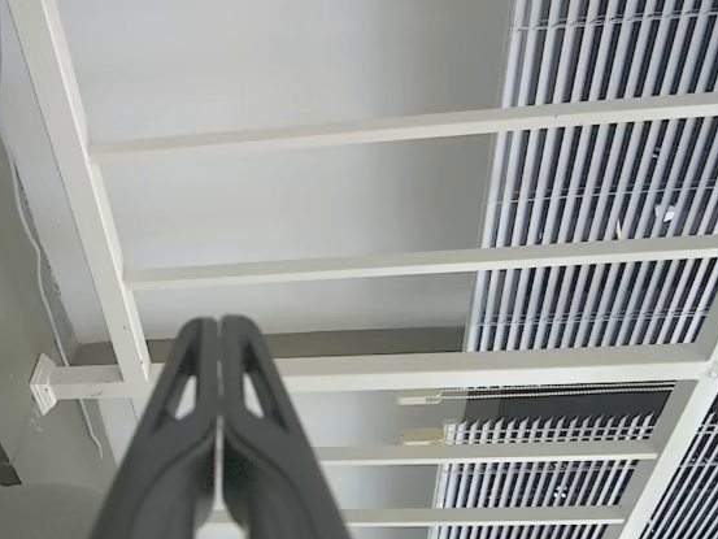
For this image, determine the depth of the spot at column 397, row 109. I'd say 1011 mm.
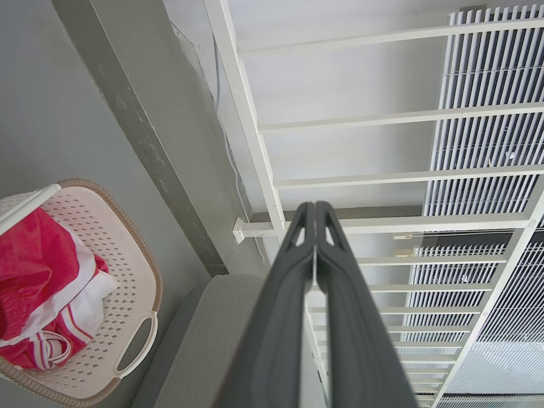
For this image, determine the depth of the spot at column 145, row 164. I'd say 708 mm.
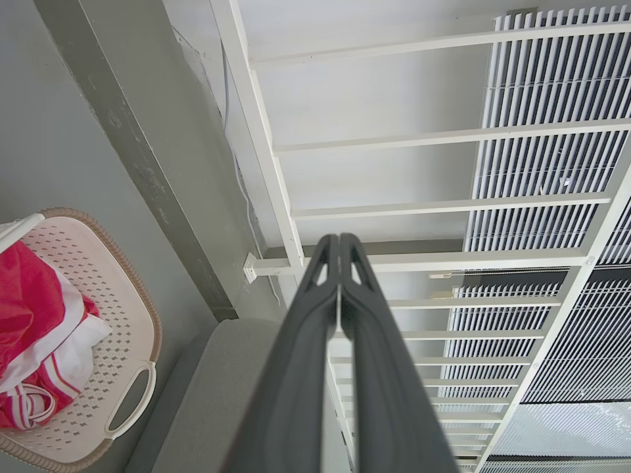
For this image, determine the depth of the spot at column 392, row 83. I'd say 857 mm.
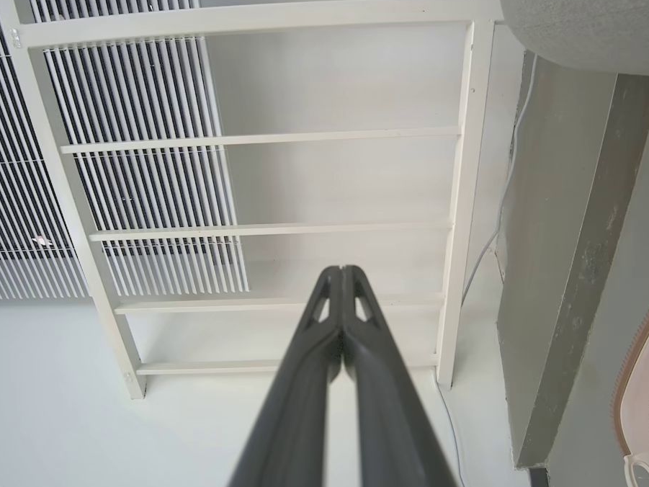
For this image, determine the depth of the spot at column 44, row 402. I'd say 1019 mm.
